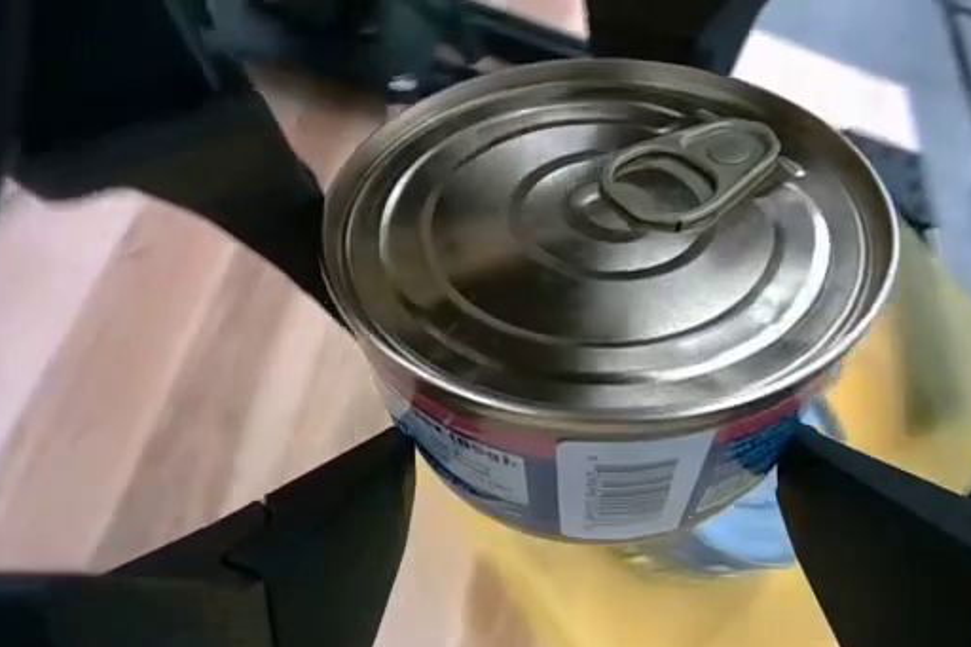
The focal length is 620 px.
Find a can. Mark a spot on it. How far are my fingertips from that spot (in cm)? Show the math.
Where the fingertips would meet: pixel (599, 450), depth ~ 10.9 cm
Can: pixel (609, 238), depth ~ 8.3 cm
Forward = object depth - fingertip depth = 8.3 - 10.9 = -2.6 cm
Right of the fingertips ~ -0.1 cm
Down from the fingertips ~ -3.3 cm
Total distance = sqrt(forward**2 + right**2 + down**2) = sqrt((-2.6)**2 + (-0.1)**2 + (-3.3)**2) = 4.2 cm
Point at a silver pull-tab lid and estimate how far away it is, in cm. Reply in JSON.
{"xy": [715, 154], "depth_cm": 9.0}
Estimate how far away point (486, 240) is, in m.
0.084
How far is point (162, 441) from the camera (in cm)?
24.0
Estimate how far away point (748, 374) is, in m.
0.071
